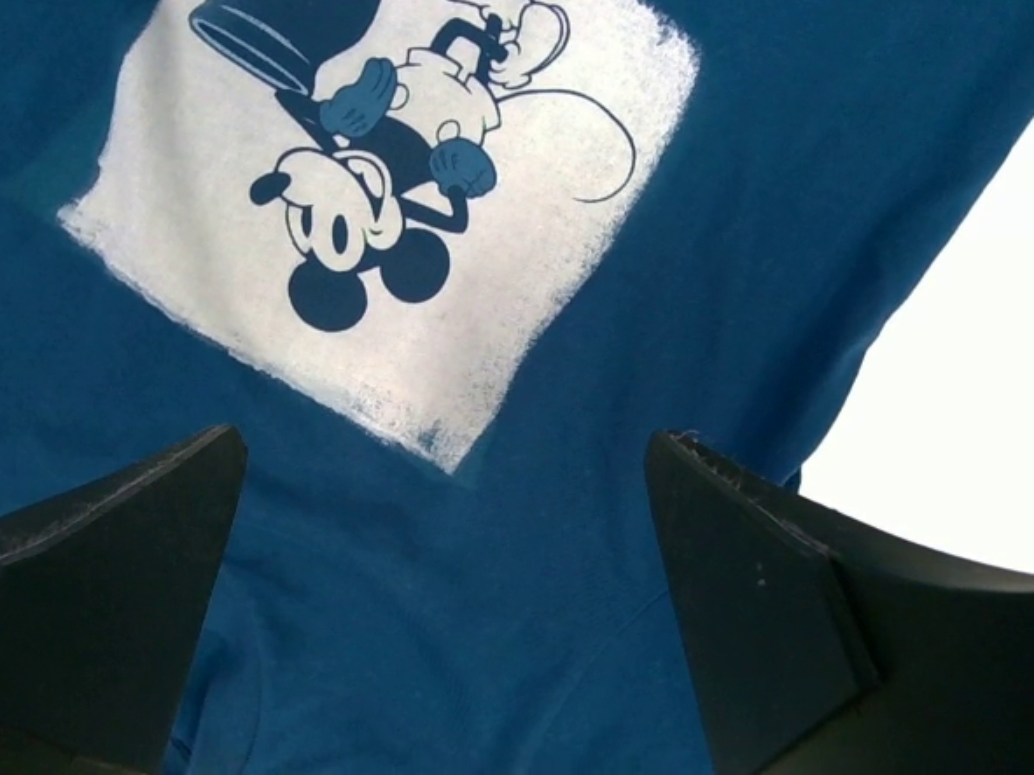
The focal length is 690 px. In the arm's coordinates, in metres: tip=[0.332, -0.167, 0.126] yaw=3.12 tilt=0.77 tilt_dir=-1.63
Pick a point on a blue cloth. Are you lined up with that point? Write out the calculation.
Blue cloth: at (789, 146)
Spot straight below the gripper: (442, 382)
Error right in the image ≈ 0.122 m
Error up in the image ≈ 0.086 m
Image right, in the arm's axes = (cos(yaw), sin(yaw)) = (cos(3.12), sin(3.12)) = (-1.000, 0.022)
Image up, in the arm's axes = (-sin(yaw), cos(yaw)) = (-0.022, -1.000)
Move = error right * image right + error up * image up = 0.122 * (-1.000, 0.022) + 0.086 * (-0.022, -1.000) = (-0.124, -0.083) m
Goal = tip + move = (0.332, -0.167) + (-0.124, -0.083) = (0.208, -0.250) m
Distance to move = sqrt((-0.124)^2 + (-0.083)^2) = 0.149 m
Lined up (within 0.02 m)? 0.149 >= 0.02, so no
